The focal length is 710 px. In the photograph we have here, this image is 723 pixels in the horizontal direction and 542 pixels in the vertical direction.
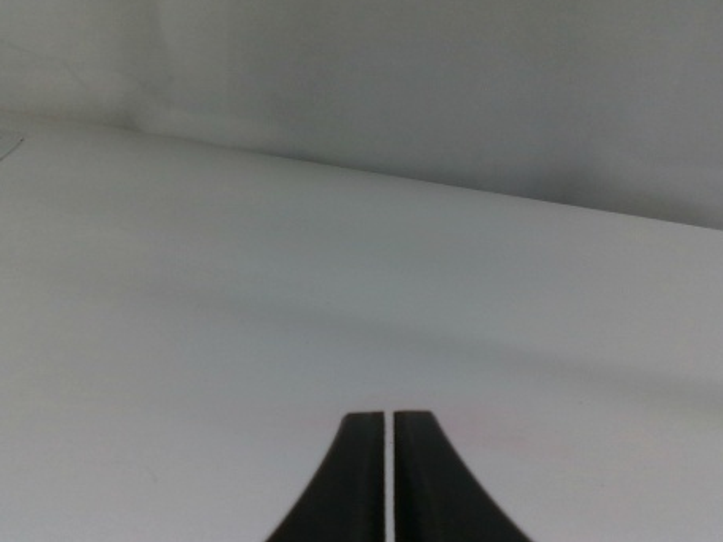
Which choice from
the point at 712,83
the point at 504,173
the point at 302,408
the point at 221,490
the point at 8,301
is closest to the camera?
the point at 221,490

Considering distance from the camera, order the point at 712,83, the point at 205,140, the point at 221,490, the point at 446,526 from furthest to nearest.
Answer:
the point at 205,140 → the point at 712,83 → the point at 221,490 → the point at 446,526

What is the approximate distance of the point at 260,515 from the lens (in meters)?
0.307

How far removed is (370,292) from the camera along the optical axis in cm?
44.8

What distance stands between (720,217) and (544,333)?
0.761ft

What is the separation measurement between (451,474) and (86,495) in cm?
26.2

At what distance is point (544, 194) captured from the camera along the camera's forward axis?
576mm

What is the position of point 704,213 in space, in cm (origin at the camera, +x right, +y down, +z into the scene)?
(26.6, -4.5, 56.2)

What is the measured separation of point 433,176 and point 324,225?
4.75 inches

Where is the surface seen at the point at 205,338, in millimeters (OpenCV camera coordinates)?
(-88, 38, 402)

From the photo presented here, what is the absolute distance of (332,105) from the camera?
568mm

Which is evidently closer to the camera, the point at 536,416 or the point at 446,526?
the point at 446,526

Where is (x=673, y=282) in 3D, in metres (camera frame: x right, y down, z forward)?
(0.207, 0.008, 0.480)

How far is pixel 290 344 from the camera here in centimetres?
40.1

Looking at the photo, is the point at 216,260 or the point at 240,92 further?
the point at 240,92

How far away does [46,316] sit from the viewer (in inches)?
16.11

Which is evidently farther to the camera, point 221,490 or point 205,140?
point 205,140

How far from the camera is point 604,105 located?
0.529 meters

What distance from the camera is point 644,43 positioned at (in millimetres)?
501

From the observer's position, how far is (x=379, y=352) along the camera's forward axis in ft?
1.316

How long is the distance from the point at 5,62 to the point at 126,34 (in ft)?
0.402

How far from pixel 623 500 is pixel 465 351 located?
4.58 inches

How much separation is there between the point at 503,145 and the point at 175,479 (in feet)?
1.191
